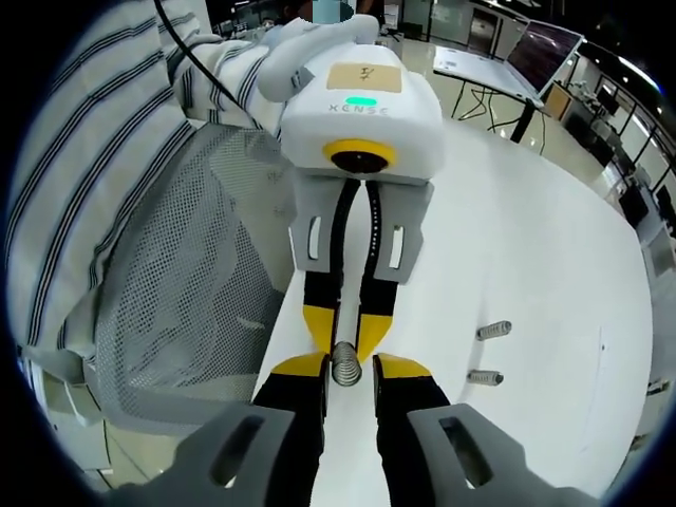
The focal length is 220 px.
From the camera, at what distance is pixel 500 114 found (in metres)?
0.607

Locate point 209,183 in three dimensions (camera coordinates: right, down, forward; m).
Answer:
(-0.151, -0.083, 0.203)

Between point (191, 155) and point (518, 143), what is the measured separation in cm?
84.2

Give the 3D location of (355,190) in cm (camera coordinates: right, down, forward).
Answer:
(0.5, -4.1, 13.2)

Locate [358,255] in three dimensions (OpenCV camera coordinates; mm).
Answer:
(14, -4, 276)

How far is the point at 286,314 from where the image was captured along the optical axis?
9.71 inches

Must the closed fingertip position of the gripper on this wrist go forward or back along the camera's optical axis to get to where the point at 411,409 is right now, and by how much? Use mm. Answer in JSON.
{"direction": "back", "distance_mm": 66}

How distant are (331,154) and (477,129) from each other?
54.7 centimetres

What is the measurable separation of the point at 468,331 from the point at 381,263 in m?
0.179

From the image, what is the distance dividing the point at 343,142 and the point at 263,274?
0.243 metres

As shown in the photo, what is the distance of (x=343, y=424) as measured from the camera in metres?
0.192

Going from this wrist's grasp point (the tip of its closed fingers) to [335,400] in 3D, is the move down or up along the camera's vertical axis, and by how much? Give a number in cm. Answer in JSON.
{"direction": "down", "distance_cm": 9.0}

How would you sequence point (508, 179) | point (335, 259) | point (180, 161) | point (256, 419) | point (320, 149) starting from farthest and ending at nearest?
1. point (508, 179)
2. point (180, 161)
3. point (335, 259)
4. point (320, 149)
5. point (256, 419)

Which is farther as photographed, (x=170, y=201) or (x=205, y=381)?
(x=205, y=381)

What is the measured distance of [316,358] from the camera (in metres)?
0.103

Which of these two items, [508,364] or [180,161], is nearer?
[180,161]

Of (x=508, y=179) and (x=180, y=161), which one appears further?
(x=508, y=179)

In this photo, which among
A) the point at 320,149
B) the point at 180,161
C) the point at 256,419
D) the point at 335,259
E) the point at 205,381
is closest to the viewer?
the point at 256,419

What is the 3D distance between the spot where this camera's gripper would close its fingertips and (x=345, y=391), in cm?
11.5

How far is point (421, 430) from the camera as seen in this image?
0.152ft

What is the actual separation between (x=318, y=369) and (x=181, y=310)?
0.587ft

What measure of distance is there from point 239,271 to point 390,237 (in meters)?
0.196

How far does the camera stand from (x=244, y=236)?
25.1 centimetres

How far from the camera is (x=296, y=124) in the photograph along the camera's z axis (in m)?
0.063

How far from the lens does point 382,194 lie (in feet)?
0.403

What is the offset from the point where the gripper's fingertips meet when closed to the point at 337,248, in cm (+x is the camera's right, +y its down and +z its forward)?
(-1.0, -6.8, 0.9)

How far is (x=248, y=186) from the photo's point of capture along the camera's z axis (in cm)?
24.8
